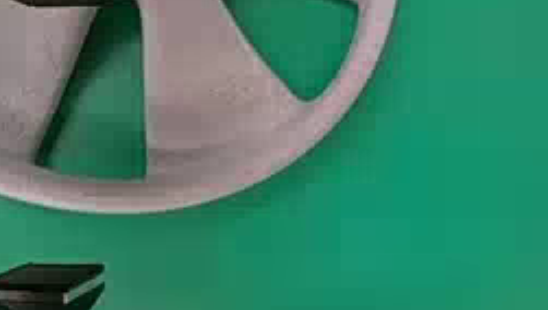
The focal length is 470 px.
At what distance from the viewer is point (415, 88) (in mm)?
326

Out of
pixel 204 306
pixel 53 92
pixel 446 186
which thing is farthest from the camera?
pixel 446 186

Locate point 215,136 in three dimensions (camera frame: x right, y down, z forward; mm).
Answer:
(-31, -10, 260)

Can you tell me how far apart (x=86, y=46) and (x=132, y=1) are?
0.04 m

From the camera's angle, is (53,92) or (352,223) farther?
(352,223)

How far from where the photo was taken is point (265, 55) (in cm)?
28.8

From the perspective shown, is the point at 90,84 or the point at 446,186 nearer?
the point at 90,84

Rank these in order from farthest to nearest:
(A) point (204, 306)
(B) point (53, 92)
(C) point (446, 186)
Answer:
1. (C) point (446, 186)
2. (A) point (204, 306)
3. (B) point (53, 92)

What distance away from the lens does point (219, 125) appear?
0.26m

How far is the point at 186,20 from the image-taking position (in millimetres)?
248

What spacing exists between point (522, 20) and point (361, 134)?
0.17m

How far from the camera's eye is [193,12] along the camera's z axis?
248mm

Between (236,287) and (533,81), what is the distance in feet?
0.90

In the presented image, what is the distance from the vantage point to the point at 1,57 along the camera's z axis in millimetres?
230

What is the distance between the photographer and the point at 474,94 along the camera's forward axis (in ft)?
1.11

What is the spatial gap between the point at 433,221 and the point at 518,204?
0.258 ft

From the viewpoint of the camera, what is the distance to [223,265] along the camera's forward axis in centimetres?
28.7

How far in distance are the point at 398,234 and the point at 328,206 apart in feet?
0.18

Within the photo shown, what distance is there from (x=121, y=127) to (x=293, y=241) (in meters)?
0.12

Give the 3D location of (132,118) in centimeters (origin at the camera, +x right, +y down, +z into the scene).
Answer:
(-7.7, -2.0, 26.6)

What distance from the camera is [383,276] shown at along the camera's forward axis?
31.5cm

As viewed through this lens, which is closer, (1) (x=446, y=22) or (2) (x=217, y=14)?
(2) (x=217, y=14)

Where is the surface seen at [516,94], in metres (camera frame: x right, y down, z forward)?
(0.189, -0.047, 0.351)
